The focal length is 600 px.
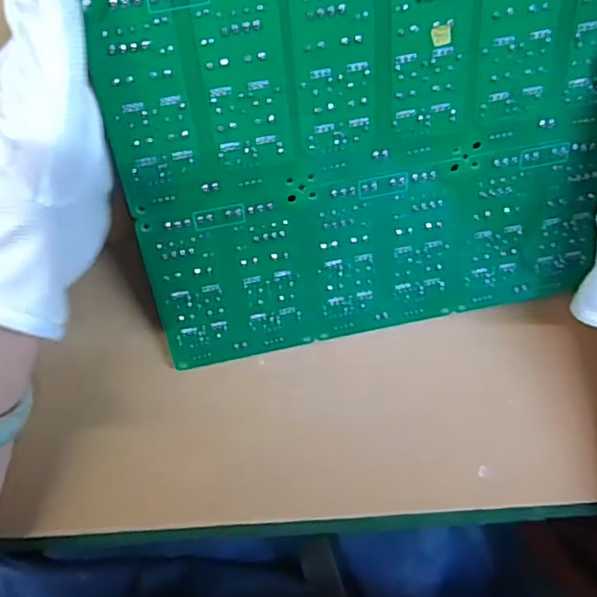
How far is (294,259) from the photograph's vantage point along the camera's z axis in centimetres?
26.6

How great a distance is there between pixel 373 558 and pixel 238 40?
0.367 m

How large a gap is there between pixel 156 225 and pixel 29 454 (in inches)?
5.21

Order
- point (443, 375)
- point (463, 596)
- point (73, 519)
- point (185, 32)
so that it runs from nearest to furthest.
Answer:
point (185, 32) → point (73, 519) → point (443, 375) → point (463, 596)

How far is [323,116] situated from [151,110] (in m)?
0.066

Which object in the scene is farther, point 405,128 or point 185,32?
point 405,128

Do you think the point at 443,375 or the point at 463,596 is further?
the point at 463,596

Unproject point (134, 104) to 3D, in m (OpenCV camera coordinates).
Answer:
(-0.060, -0.071, 0.207)

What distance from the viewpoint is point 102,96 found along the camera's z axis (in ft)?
0.668

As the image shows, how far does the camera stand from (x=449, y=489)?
0.344 meters

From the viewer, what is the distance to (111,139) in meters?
0.214

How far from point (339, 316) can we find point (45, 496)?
6.49 inches

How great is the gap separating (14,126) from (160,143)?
0.056m

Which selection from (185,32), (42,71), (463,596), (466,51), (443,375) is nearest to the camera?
(42,71)

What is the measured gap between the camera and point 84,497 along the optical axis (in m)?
0.301

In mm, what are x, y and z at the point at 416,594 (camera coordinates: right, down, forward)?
(75, 192, 432)

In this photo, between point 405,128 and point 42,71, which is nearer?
point 42,71

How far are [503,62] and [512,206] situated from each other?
0.069 m

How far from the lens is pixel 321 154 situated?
23.6 centimetres

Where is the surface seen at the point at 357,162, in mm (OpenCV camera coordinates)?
(24, -56, 242)

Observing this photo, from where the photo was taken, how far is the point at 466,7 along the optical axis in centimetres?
21.1

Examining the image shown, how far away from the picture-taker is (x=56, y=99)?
0.583ft

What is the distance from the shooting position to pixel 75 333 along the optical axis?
0.285 metres
